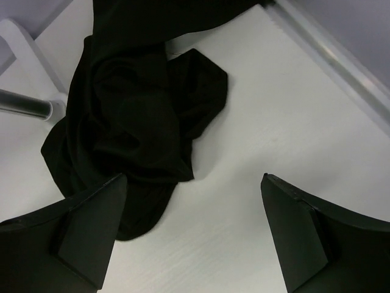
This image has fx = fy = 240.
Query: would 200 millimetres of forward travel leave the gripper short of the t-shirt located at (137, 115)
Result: no
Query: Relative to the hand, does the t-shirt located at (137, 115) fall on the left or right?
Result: The answer is left.
